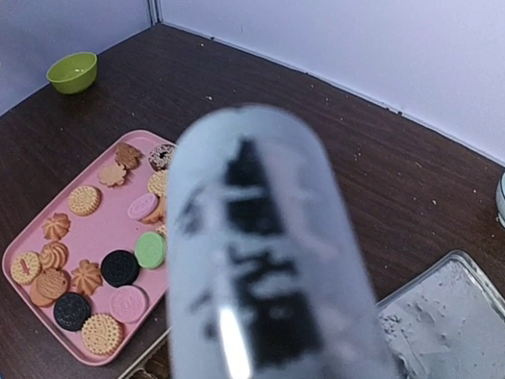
- Question for the scene: gripper goes 40 centimeters ahead in its facing direction — is the pink tray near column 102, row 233 still beyond it?
- no
- Relative to the gripper, how far over to the left or right is the pink tray? [cm] A rough figure will do.
- 22 centimeters left
